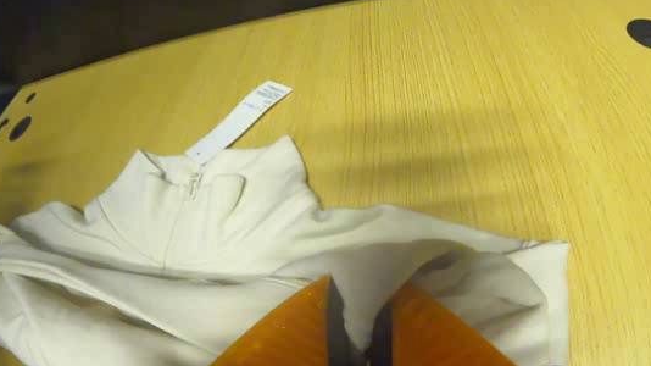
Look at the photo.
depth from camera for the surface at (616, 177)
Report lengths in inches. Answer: 8.5 inches
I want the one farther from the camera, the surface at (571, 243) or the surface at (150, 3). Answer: the surface at (150, 3)
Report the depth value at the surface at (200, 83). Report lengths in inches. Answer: 16.2 inches
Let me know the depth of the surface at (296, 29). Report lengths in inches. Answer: 16.6 inches
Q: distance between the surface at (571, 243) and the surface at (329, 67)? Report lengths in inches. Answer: 10.9 inches
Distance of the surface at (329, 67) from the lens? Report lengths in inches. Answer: 14.4 inches
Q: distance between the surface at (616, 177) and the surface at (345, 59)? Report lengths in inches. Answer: 10.8 inches
